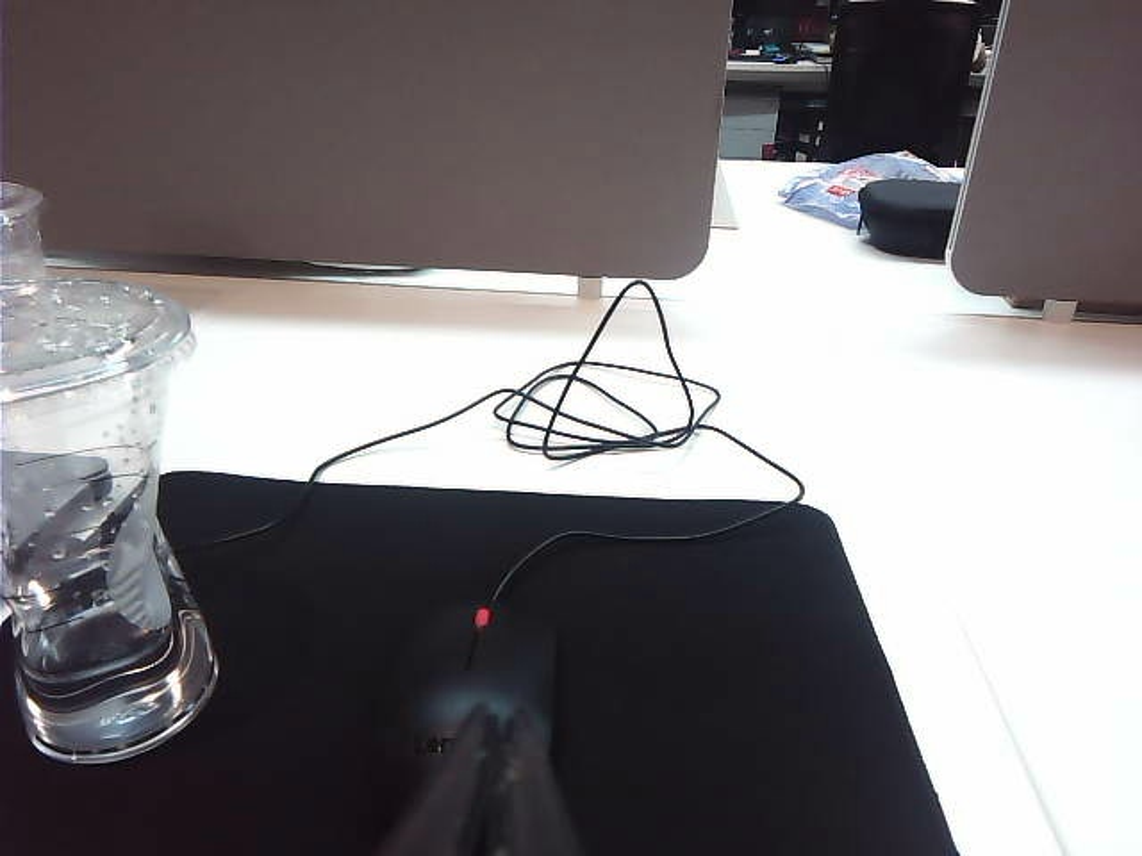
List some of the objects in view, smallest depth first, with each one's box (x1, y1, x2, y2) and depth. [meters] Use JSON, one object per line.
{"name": "clear plastic cup", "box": [0, 280, 218, 763], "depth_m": 0.262}
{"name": "black computer mouse", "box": [382, 606, 555, 772], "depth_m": 0.281}
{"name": "black mouse pad", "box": [0, 473, 955, 856], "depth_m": 0.308}
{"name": "clear plastic cup", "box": [0, 182, 45, 280], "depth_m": 0.503}
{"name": "gray monitor", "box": [949, 0, 1142, 309], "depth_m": 0.658}
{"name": "gray monitor", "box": [2, 0, 732, 278], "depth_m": 0.664}
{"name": "black case", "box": [858, 180, 960, 260], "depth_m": 0.853}
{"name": "plastic bag", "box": [778, 152, 958, 230], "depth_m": 1.052}
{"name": "black office chair", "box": [774, 0, 980, 166], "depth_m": 2.958}

